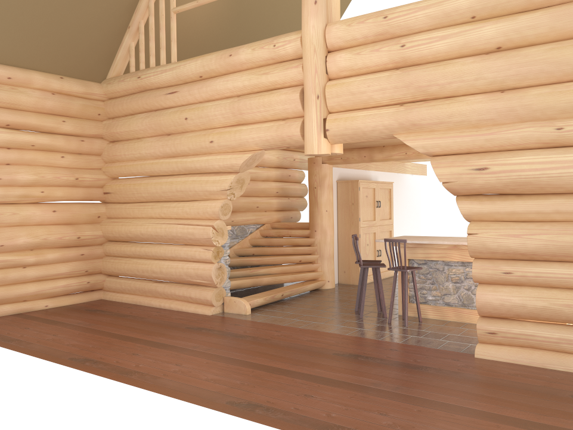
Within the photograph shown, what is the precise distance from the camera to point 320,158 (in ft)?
38.0

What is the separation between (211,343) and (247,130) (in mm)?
3374

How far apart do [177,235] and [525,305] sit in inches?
229

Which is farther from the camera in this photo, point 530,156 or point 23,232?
point 23,232

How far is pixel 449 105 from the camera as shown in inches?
257

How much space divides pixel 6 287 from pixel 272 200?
5703 millimetres

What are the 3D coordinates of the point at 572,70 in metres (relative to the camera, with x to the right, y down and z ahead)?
(3.13, -1.58, 5.76)

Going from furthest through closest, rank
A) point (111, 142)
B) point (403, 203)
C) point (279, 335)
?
point (403, 203) → point (111, 142) → point (279, 335)

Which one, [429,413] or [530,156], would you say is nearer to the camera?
[429,413]

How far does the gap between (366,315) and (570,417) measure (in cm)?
445

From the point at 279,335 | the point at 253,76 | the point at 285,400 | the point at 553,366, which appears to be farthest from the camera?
the point at 253,76

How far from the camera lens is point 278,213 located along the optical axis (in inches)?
494

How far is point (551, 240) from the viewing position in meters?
5.85

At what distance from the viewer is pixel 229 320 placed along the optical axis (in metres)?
8.61

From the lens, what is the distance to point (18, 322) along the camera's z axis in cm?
872

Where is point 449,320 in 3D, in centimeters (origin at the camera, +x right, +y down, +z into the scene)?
(258, 166, 830)

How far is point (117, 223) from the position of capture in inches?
414

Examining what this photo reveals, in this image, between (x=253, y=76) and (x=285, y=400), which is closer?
(x=285, y=400)

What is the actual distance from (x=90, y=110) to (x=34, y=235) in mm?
2684

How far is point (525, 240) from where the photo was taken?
6010mm

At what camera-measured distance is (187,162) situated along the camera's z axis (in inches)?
369

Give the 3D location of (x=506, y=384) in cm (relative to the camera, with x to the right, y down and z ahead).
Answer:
(224, 173, 535)

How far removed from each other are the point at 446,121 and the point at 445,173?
25.9 inches
